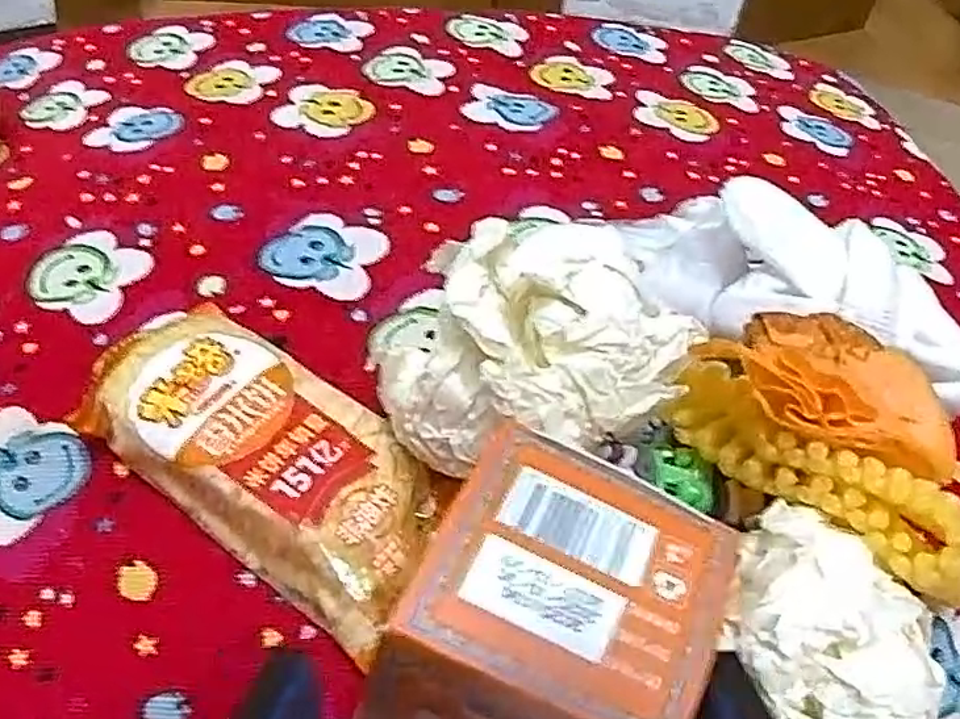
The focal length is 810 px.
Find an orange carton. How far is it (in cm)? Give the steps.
Location: (541, 669)
Edge pixels: (418, 569), (697, 703)
Span in the image = √((697 - 418)² + (703 - 569)²) = 310 px
Physical span ≈ 4.3 cm
Depth = focal length · physical span / span in the image = 810 · 4.3 / 310 = 11.2 cm
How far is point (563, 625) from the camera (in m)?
0.108
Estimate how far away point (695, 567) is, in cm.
12.0
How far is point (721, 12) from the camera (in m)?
1.397
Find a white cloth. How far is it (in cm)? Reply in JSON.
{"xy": [738, 254], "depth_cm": 20.6}
